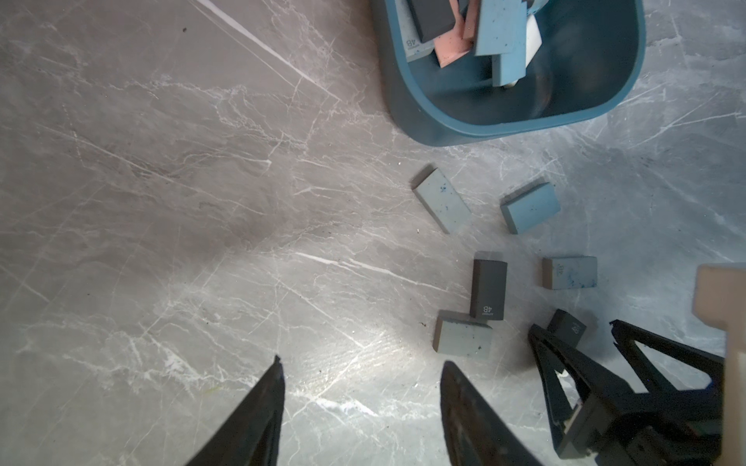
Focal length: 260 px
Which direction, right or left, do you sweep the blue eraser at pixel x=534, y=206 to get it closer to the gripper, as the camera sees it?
Left.

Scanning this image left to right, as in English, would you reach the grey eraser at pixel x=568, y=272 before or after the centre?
After.

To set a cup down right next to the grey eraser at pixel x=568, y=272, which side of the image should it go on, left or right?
Right.

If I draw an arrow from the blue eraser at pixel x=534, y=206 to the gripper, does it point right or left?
Left.

